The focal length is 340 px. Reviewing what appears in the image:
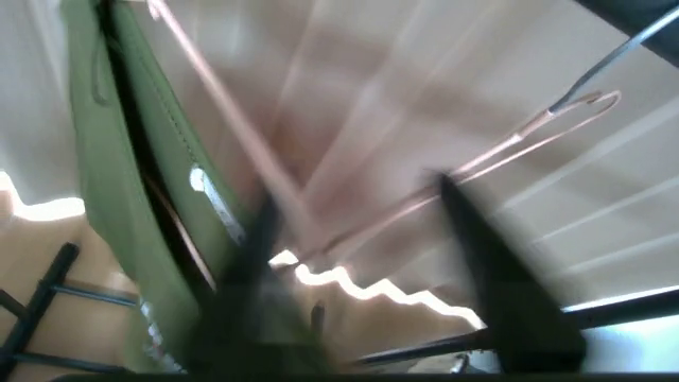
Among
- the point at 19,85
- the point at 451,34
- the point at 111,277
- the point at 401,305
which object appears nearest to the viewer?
the point at 451,34

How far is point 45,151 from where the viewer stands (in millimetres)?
700

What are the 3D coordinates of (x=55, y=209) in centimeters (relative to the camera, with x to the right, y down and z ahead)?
(-76.4, 4.8, 90.9)

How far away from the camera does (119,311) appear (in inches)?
35.04

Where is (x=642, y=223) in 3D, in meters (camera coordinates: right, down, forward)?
(0.615, 0.064, 0.687)

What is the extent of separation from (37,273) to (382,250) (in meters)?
0.887

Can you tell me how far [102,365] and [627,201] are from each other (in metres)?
1.216

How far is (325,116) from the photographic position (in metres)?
0.551

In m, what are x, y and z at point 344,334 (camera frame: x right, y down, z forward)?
(0.017, 0.460, 1.100)

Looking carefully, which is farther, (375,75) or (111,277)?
(111,277)

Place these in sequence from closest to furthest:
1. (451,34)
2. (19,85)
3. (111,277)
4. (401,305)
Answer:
(451,34) → (19,85) → (111,277) → (401,305)

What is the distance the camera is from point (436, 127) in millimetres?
543

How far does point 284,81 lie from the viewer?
1.662ft

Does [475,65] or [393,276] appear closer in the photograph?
[475,65]

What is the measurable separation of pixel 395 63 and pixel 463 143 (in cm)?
19.1

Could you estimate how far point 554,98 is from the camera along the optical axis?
0.466 meters

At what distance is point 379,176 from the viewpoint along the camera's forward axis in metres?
0.665

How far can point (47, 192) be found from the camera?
830 mm

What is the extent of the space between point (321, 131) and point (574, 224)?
1.881 feet

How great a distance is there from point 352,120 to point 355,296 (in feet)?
2.557

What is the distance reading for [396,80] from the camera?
0.478 meters

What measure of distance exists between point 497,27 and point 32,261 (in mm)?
1130

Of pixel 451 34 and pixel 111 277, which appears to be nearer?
pixel 451 34
